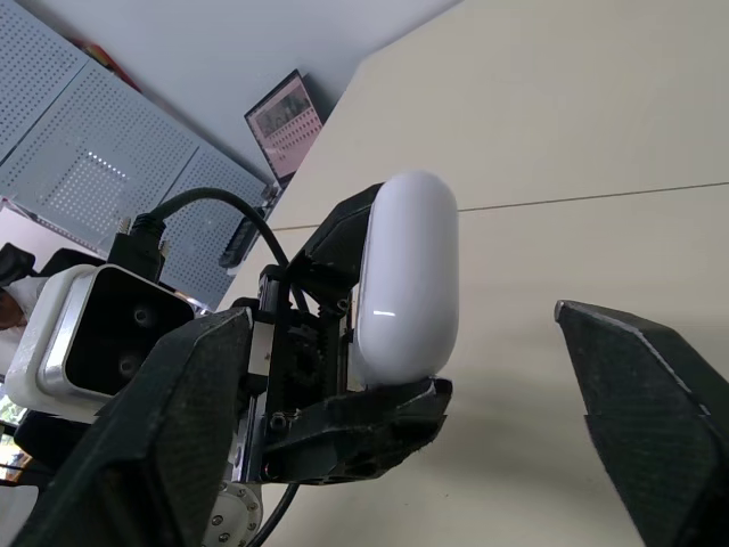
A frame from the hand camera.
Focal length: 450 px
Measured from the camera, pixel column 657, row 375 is 68mm away.
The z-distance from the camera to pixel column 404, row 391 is 96mm.
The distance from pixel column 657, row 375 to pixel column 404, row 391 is 47mm.
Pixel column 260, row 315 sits 166mm from the camera.
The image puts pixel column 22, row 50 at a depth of 1130mm.
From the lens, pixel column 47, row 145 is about 1178mm away.
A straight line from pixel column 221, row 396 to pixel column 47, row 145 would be 1426mm long.
